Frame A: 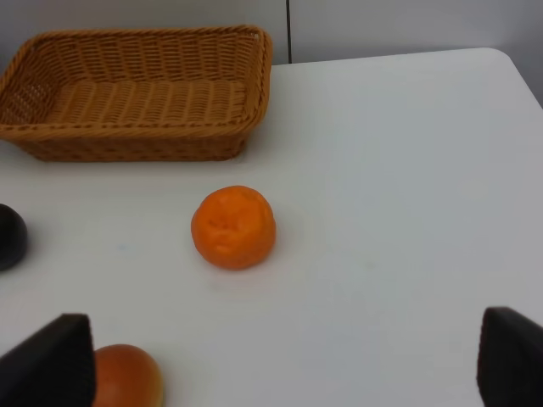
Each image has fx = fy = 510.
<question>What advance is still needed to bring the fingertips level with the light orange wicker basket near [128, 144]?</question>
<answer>approx. 16.0 inches</answer>
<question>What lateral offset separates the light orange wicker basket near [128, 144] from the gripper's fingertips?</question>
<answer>5.8 inches to the left</answer>
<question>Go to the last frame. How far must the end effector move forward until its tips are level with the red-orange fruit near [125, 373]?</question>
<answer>approx. 6.6 inches</answer>
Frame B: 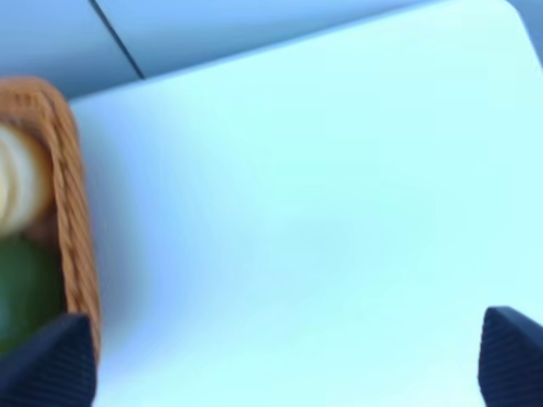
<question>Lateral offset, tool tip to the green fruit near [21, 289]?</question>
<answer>5.5 inches to the left</answer>
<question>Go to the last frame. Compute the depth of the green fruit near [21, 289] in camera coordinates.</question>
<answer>approx. 11.0 inches</answer>
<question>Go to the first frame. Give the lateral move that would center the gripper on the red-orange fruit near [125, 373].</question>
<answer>3.8 inches to the left</answer>
